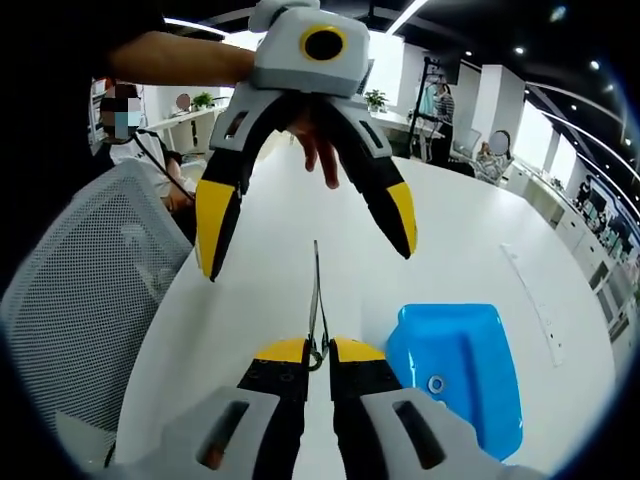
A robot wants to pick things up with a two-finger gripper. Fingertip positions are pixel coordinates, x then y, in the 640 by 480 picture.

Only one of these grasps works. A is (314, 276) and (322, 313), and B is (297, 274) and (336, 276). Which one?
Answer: B

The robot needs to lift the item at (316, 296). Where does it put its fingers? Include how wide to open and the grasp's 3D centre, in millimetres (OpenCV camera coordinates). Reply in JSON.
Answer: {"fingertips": [[304, 277], [328, 278]], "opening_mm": 28, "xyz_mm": [-6, 39, 245]}

